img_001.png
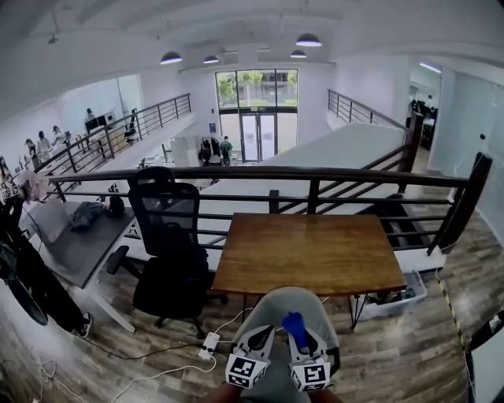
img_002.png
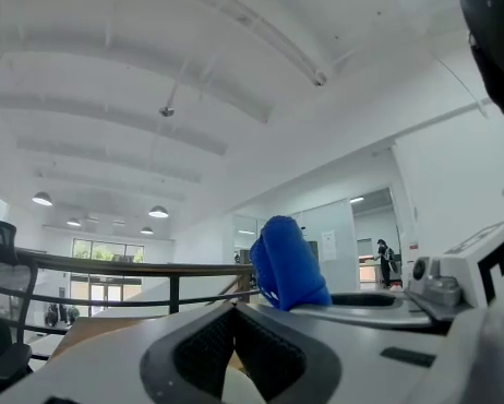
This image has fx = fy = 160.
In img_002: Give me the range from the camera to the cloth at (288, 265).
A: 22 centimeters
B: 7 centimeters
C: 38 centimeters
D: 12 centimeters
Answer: D: 12 centimeters
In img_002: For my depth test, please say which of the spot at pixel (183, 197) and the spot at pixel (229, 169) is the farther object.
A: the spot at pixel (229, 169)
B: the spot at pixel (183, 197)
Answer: B: the spot at pixel (183, 197)
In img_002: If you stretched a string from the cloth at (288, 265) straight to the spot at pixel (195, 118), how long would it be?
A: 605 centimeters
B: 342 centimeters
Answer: B: 342 centimeters
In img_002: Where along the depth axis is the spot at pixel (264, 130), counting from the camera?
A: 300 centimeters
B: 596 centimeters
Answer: A: 300 centimeters
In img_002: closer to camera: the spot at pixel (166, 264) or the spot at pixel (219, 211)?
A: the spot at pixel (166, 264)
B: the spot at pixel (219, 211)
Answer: A: the spot at pixel (166, 264)
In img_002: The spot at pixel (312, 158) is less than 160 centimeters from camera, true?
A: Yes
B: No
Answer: B: No
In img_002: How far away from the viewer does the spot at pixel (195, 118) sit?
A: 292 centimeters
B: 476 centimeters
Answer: A: 292 centimeters
